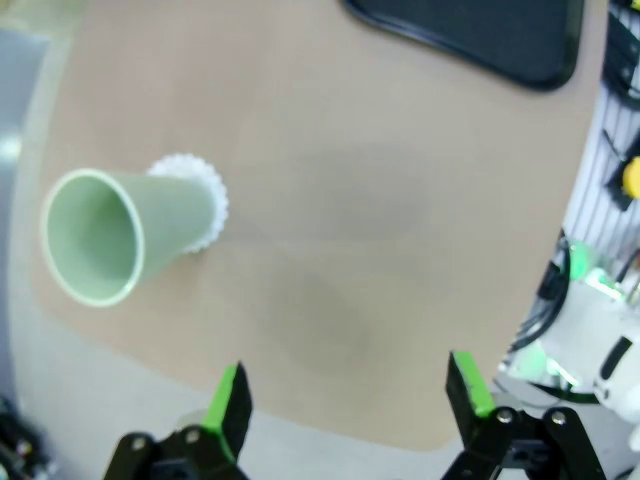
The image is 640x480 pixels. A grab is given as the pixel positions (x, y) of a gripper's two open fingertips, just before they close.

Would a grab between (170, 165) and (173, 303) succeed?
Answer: No

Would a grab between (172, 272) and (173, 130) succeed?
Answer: No

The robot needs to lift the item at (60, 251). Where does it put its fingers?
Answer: [[141, 164], [142, 297]]

